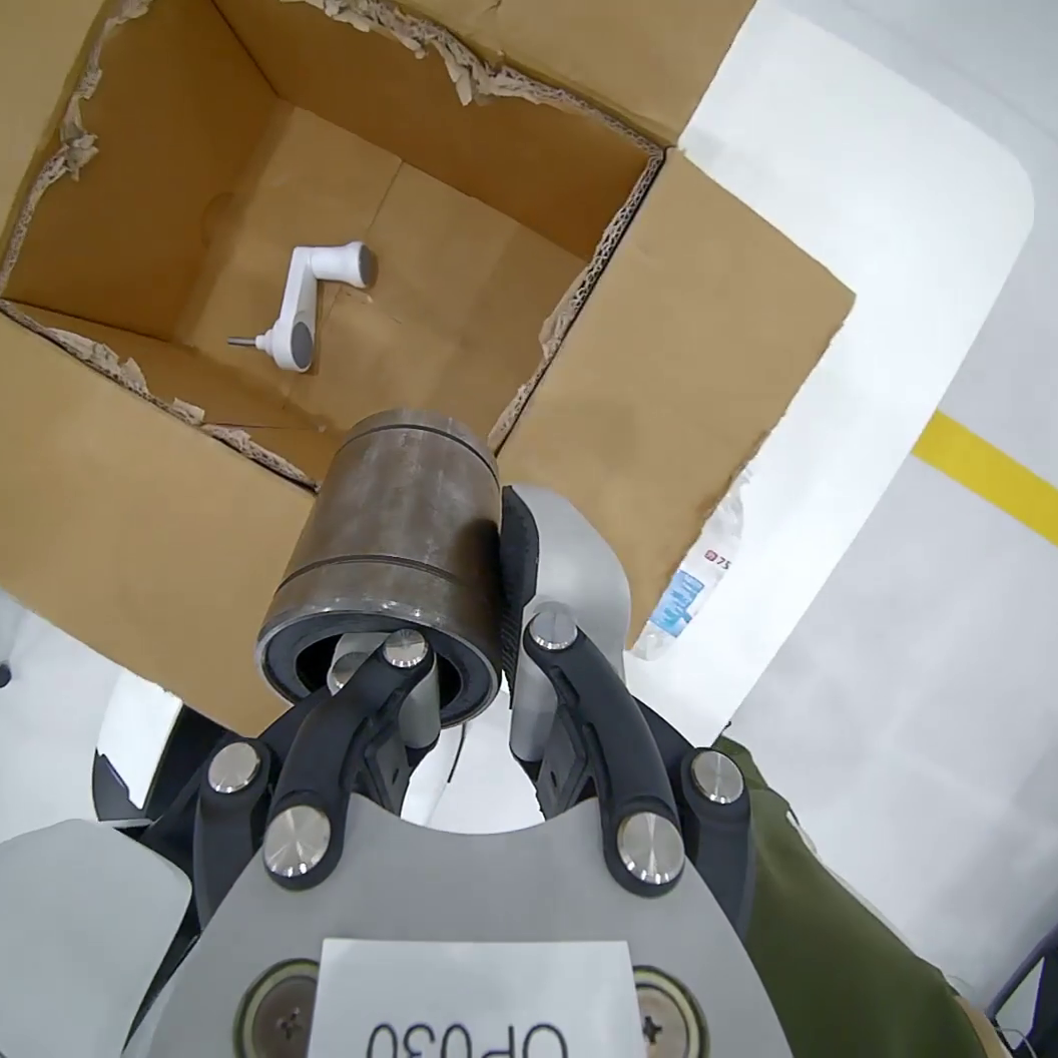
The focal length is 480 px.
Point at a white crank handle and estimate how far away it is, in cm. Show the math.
Location: (306, 301)
Opposite edges: (268, 355), (349, 242)
Size in the image = √((349 - 268)² + (355 - 242)²) = 139 px
Physical size ≈ 10.6 cm
Depth = focal length · physical size / size in the image = 480 · 10.6 / 139 = 36.6 cm
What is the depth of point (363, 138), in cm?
36.7
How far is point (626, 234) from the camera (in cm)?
22.1
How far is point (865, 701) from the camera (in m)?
1.007
